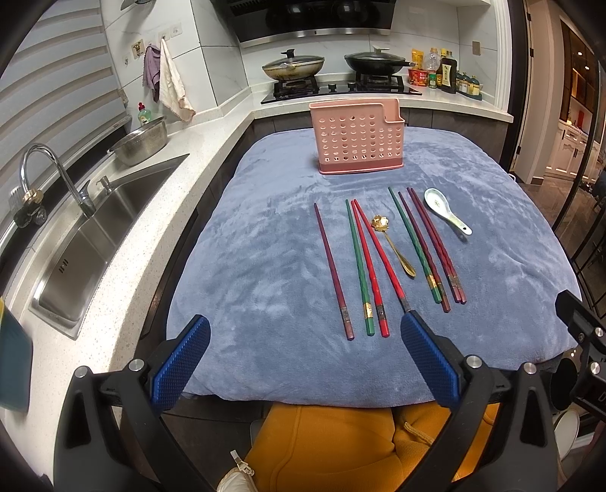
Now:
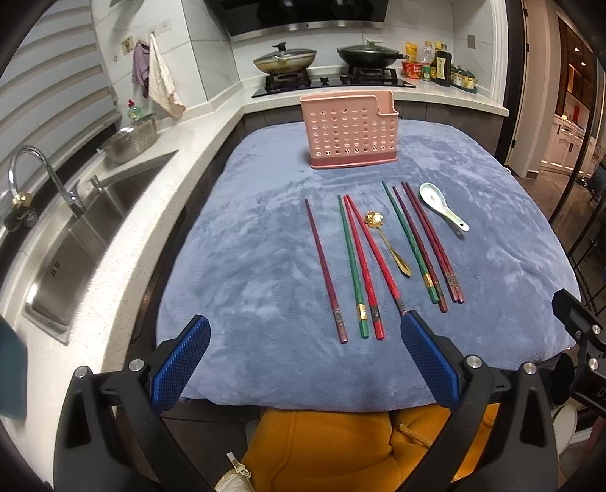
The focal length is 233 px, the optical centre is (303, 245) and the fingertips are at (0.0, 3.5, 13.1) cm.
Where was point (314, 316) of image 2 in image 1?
[322, 313]
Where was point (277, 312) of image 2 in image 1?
[286, 310]
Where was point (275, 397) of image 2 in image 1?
[283, 391]
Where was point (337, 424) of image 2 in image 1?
[341, 420]
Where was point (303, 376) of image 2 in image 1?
[310, 371]
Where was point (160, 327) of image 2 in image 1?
[170, 324]
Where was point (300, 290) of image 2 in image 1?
[309, 289]
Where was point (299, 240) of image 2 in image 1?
[308, 242]
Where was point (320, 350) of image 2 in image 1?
[327, 346]
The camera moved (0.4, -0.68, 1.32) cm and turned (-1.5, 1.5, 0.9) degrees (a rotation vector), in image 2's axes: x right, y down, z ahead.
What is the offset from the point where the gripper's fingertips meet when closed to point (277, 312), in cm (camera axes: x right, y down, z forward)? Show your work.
Match in image 1: (286, 310)
Lens distortion: small
Corrected for the turn = (286, 310) rotated by (1.5, -1.5, -0.9) degrees = (281, 304)
Disparity in y = 304 - 312 = -8 px, too small to triangulate
Estimated depth: about 26.6 cm
Right of the camera: about -3.0 cm
Down from the camera: about 7.9 cm
Offset = (right, down, depth) - fingertips = (-3.0, 7.9, 26.6) - (0.0, 3.5, 13.1) = (-3.0, 4.4, 13.5) cm
Would closing now pinch that exact spot? no
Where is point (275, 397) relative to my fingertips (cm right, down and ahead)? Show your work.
Match in image 1: (283, 391)
Lens distortion: too large to triangulate
Estimated depth: about 20.3 cm
Right of the camera: about -2.9 cm
Down from the camera: about 15.7 cm
Offset = (right, down, depth) - fingertips = (-2.9, 15.7, 20.3) - (0.0, 3.5, 13.1) = (-2.9, 12.2, 7.2) cm
Would closing now pinch that exact spot? no
